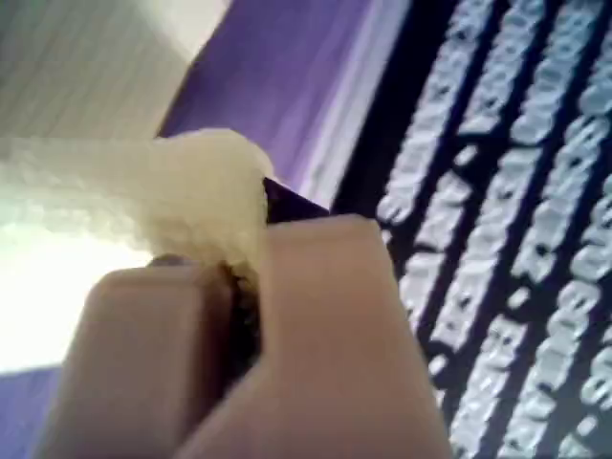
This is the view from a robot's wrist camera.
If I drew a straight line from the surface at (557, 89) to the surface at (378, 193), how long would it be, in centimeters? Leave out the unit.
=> 18.0
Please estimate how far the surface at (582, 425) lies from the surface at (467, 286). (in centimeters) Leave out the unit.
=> 14.6
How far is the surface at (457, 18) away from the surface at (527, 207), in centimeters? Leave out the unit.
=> 18.7
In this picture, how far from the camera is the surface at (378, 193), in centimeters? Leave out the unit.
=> 45.9
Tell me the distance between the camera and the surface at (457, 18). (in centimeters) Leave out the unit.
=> 45.0
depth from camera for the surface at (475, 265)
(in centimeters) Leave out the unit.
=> 43.3
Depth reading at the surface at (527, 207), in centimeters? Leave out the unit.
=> 42.4
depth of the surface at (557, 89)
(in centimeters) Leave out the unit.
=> 42.3
